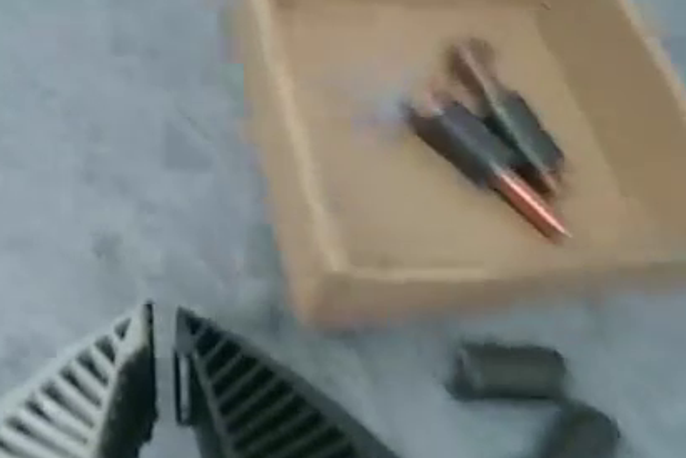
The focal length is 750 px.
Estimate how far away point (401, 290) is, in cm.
20.8
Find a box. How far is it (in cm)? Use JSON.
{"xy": [349, 10], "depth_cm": 29.4}
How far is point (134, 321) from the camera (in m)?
0.123
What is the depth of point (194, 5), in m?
0.272
